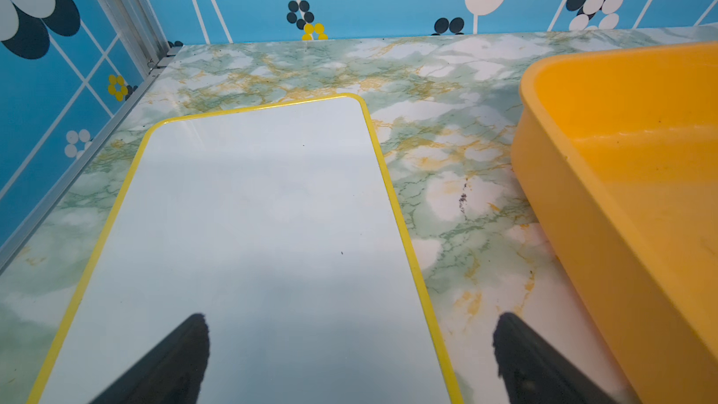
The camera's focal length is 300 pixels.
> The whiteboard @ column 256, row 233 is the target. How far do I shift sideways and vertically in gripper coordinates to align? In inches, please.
left 2.4 inches and down 1.9 inches
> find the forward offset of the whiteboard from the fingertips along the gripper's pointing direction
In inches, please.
4.2 inches
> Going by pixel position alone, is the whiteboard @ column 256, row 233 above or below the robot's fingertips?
above
